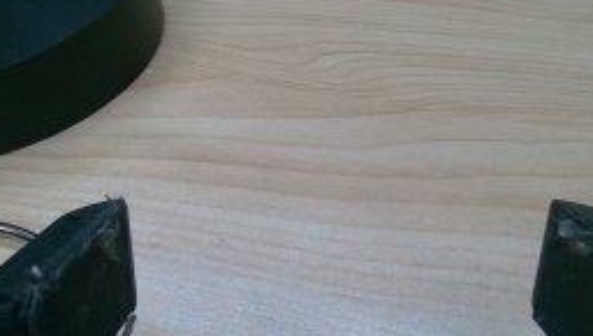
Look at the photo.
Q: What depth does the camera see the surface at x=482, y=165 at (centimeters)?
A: 17.2 cm
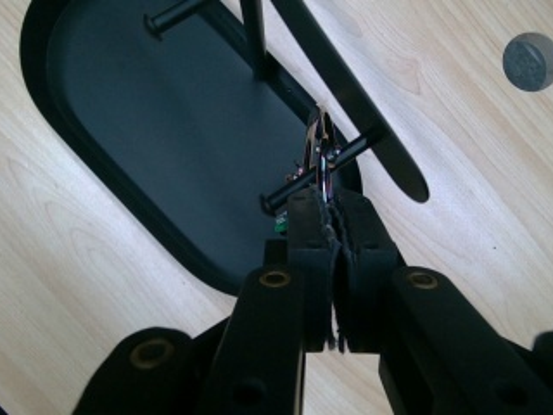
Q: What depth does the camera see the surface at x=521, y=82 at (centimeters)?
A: 30.9 cm
